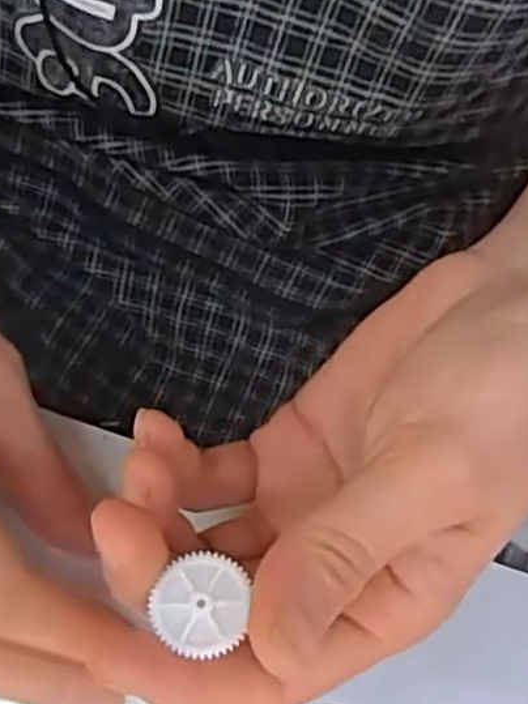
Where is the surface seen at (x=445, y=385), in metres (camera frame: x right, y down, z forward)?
(0.038, 0.008, 0.193)

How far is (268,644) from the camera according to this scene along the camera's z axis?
16.4 centimetres

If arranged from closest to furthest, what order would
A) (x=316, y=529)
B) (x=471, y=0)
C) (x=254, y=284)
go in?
(x=316, y=529) → (x=471, y=0) → (x=254, y=284)

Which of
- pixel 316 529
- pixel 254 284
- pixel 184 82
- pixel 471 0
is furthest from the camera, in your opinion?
pixel 254 284

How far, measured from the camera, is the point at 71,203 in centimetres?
37.5

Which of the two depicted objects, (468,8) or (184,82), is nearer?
(468,8)

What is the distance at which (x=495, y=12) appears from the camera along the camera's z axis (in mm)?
235

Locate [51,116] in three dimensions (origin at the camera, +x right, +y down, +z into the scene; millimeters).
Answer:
(-76, -82, 320)

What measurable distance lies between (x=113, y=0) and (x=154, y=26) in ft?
0.04

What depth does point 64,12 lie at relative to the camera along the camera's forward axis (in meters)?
0.25

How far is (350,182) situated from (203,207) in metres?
0.05

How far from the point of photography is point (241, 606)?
177 millimetres

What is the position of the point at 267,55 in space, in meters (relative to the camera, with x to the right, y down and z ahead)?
(0.000, -0.081, 0.259)

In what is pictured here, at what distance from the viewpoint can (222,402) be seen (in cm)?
37.0

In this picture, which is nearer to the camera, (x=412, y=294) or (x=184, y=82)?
(x=412, y=294)

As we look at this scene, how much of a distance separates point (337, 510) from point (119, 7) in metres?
0.15

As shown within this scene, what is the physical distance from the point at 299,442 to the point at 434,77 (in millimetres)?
105

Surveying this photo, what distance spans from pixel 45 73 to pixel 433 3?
0.389 feet

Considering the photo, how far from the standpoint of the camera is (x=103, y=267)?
1.165 ft

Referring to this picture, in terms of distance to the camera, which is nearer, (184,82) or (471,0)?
(471,0)

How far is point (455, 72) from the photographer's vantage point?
10.03 inches

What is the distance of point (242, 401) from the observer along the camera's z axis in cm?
36.9

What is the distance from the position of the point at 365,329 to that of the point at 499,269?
0.117 ft
